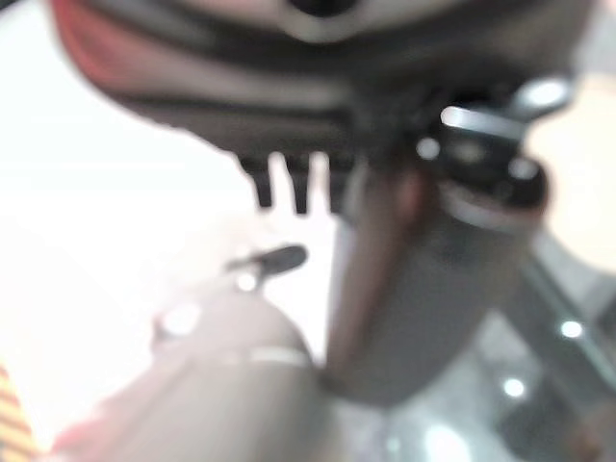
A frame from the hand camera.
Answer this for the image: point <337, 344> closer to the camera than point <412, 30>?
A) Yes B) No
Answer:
B
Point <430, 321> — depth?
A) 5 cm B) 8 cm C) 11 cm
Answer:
B
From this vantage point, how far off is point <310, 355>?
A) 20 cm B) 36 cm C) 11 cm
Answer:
A
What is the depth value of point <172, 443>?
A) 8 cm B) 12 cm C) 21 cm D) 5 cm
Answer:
B
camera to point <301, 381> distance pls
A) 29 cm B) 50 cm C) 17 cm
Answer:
C
